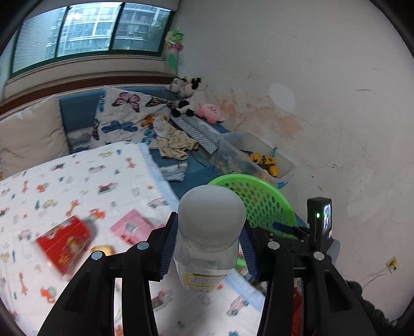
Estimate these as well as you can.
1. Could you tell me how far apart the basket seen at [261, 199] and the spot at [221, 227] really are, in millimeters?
approx 431 millimeters
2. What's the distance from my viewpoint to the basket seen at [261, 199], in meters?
About 0.483 meters from the camera.
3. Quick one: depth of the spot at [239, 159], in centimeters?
Close to 83.9 centimeters.
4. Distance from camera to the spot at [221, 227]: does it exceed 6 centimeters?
yes
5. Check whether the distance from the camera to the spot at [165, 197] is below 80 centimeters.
yes
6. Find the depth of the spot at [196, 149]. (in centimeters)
The depth is 116.0 centimeters.
